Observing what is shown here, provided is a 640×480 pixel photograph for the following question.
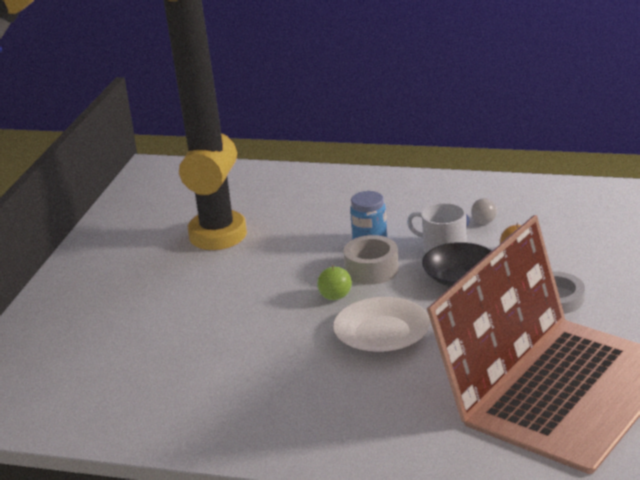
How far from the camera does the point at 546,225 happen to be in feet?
8.309

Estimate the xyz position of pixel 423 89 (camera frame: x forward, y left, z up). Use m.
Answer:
(4.746, -0.389, 0.566)

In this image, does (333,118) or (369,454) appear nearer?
(369,454)

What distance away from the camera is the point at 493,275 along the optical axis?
2061 millimetres

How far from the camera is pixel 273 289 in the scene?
240.6cm

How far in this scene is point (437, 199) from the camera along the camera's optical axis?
2661 mm

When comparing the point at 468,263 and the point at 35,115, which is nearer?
the point at 468,263

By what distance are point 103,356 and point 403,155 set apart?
8.868 ft

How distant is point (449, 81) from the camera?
4.703 m

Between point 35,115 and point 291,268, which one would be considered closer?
point 291,268

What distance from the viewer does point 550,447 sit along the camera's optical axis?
76.10 inches

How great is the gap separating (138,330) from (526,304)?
71.1cm

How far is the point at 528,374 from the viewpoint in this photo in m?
2.094

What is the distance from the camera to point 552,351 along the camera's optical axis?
2144 millimetres

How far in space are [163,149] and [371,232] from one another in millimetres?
2669

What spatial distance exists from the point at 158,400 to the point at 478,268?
22.97 inches

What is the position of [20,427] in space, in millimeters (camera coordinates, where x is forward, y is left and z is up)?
(2099, 498, -312)
